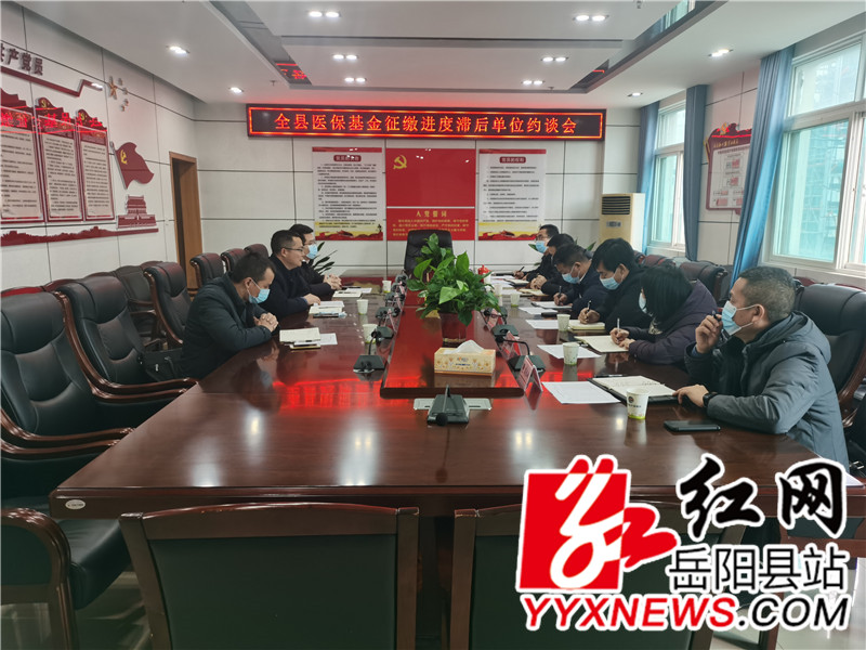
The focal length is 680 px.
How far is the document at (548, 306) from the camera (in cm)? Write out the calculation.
Edge pixels: (531, 303), (568, 307)
Actual size across the view: about 26.6 cm
Size in the image = sqrt((568 - 531)^2 + (307 - 303)^2) = 37 px
Depth = focal length * actual size / size in the image = 680 * 26.6 / 37 = 488.9 cm
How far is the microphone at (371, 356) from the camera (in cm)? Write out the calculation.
Edge pixels: (373, 330), (373, 372)
Actual size across the view: about 18.4 cm
Size in the image = 372 - 330 = 42 px
Depth = focal length * actual size / size in the image = 680 * 18.4 / 42 = 297.9 cm
